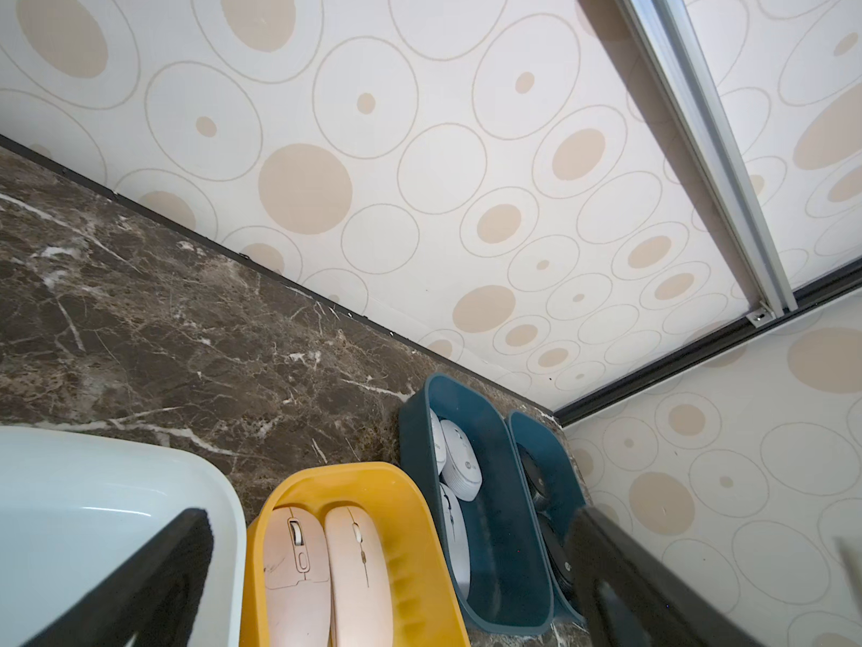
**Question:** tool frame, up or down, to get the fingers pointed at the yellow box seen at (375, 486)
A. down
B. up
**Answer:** A.

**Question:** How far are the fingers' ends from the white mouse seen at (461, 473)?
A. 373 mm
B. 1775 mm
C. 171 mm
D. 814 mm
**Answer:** A.

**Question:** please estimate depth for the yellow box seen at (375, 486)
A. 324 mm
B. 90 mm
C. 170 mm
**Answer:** A.

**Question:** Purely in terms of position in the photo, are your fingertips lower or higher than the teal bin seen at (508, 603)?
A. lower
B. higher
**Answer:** B.

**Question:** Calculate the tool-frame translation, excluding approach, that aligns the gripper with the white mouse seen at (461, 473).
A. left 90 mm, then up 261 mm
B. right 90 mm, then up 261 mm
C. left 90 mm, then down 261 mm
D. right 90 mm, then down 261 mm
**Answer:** D.

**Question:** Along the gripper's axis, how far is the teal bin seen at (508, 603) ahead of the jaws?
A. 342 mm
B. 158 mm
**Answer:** B.

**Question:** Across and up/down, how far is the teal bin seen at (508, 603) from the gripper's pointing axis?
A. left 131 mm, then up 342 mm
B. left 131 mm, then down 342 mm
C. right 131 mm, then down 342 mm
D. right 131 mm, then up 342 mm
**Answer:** C.

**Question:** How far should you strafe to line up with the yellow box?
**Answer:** left 10 mm

